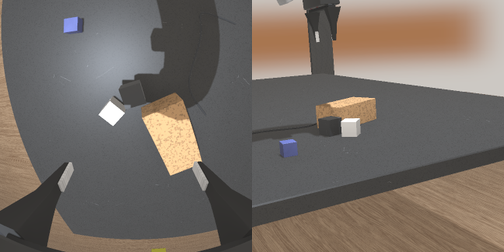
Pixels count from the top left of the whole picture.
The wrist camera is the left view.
the cube at <132, 94> z distance from camera	25.0 cm.
the box at <172, 133> distance from viewpoint	25.6 cm.
camera range to the spot at <188, 55>	24.5 cm.
the spot at <133, 32> distance to camera	23.6 cm.
the block at <112, 111> distance to camera	26.8 cm.
